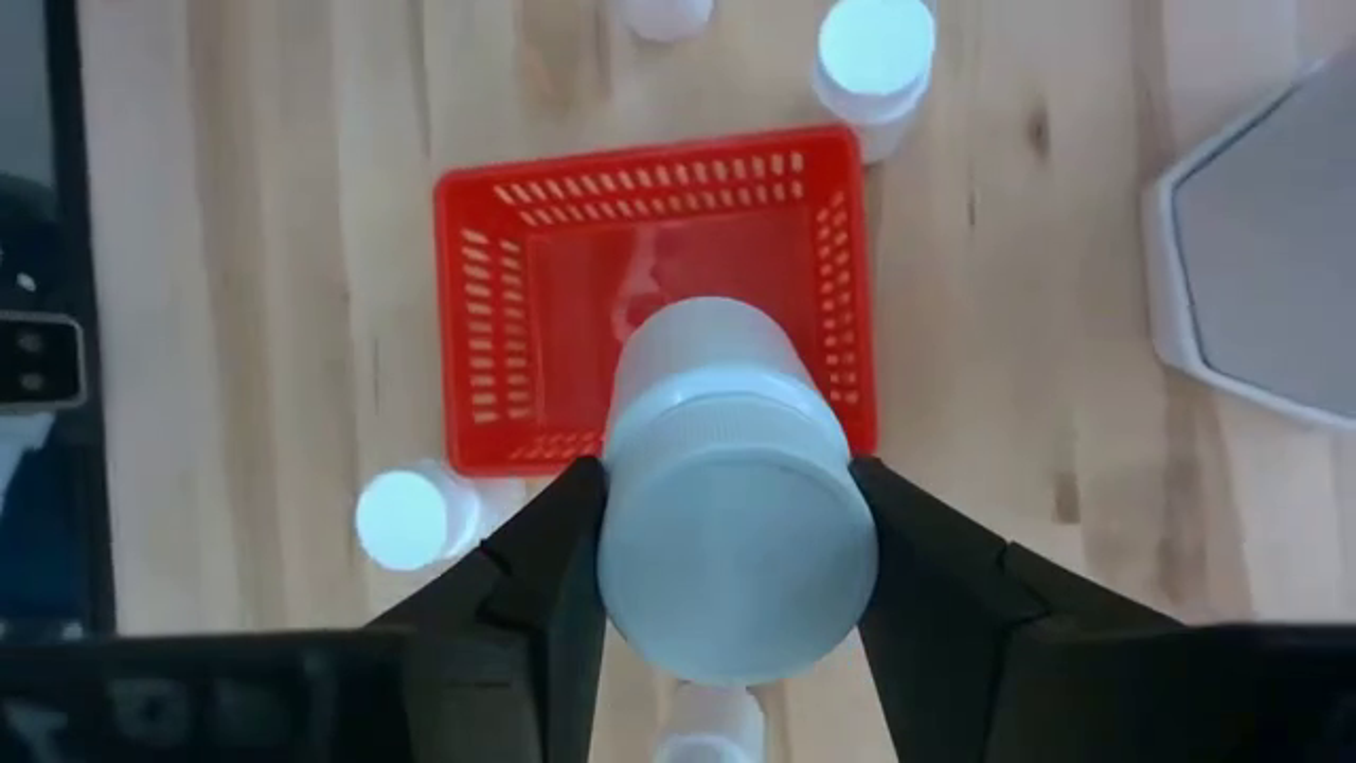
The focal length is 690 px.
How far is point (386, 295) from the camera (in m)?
0.318
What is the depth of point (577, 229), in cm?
29.6
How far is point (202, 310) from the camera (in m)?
0.335
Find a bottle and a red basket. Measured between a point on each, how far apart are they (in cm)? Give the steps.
Bottle: pixel (878, 32), depth ~ 21.5 cm
Red basket: pixel (596, 236), depth ~ 29.7 cm
Difference across the image ~ 10.8 cm
Depth difference = 29.7 - 21.5 = 8.2 cm
Straight-line distance = sqrt(difference across the image**2 + depth difference**2) = sqrt(10.8**2 + 8.2**2) = 13.6 cm
